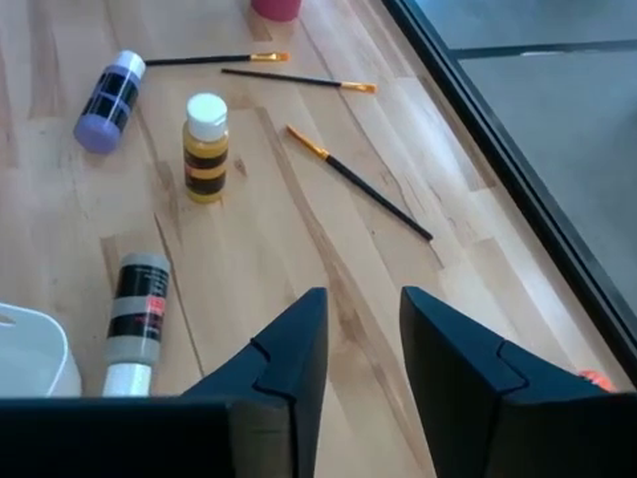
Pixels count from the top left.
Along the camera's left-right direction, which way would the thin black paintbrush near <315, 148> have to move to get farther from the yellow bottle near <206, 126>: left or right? Right
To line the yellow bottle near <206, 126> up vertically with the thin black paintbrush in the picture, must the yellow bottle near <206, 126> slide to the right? Yes
